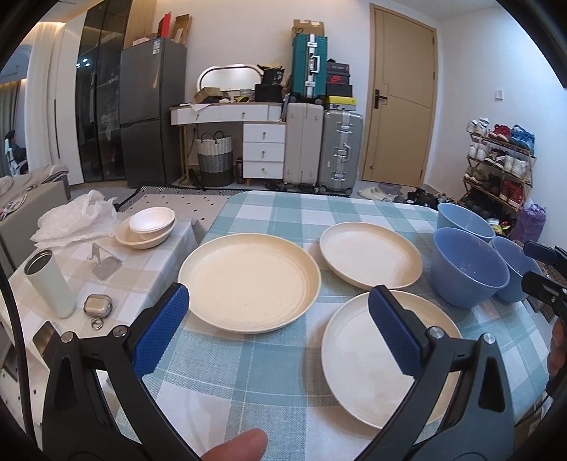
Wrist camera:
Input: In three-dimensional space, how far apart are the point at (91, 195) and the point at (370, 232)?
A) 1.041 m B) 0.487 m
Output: A
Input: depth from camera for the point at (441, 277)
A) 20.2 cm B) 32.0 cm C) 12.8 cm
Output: B
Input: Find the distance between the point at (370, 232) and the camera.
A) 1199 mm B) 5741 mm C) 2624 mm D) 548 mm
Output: D
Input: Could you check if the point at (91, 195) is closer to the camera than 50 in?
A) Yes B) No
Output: A
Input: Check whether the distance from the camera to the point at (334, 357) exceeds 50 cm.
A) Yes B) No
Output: B
